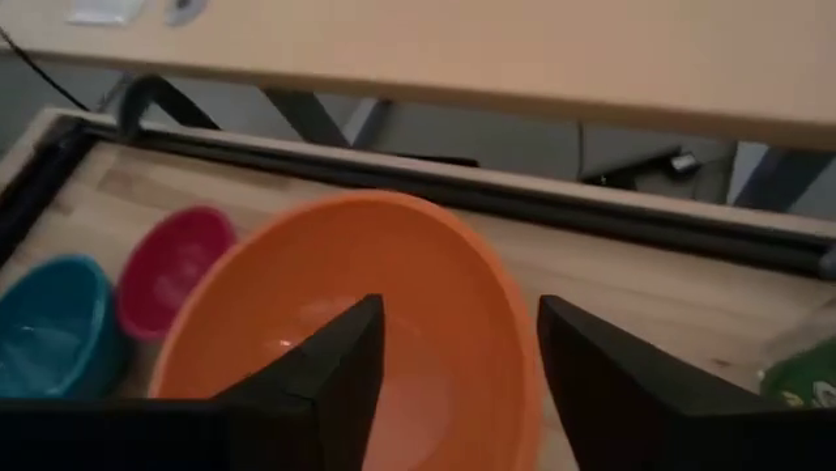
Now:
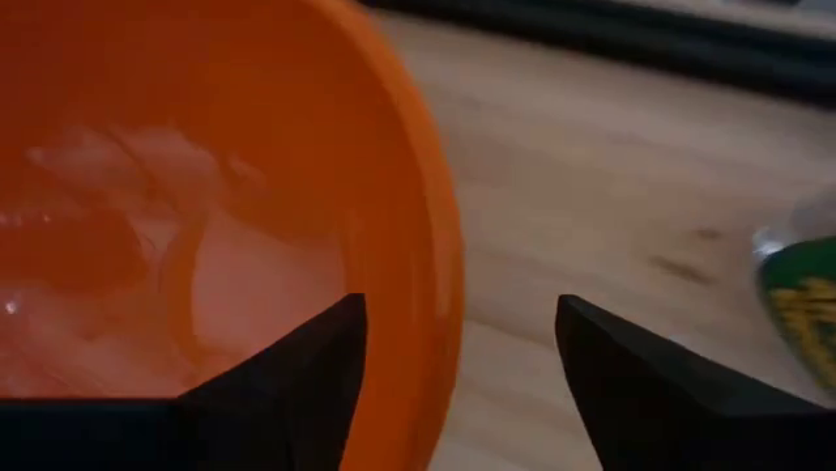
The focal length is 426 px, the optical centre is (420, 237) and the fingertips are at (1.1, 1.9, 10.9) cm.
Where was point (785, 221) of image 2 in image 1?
[767, 352]
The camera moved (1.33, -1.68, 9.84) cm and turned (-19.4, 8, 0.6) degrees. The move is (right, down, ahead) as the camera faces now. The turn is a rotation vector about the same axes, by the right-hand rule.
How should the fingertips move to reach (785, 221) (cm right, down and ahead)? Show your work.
In image 1: (767, 352)
Lens distortion: small
With the camera's turn undone = (767, 352) rotated by (19.4, -8, -0.6) degrees = (670, 198)
Parallax in x = 670 - 785 = -115 px
Pixels from centre = 670 - 420 = 250 px
Depth = (focal length × move right - pixels from centre × move ahead) / parallax = (426 × 1.33 - 250 × 9.84) / (-115) = (566.58 - 2460) / (-115) = -1893.42 / (-115) = 16.5 cm
Right of the camera ≈ 14.4 cm
Down from the camera ≈ -0.6 cm
From the fingertips = (right, down, depth) - fingertips = (14.4, -0.6, 16.5) - (1.1, 1.9, 10.9) = (13.3, -2.5, 5.6) cm
Would the fingertips close on that exact spot? no
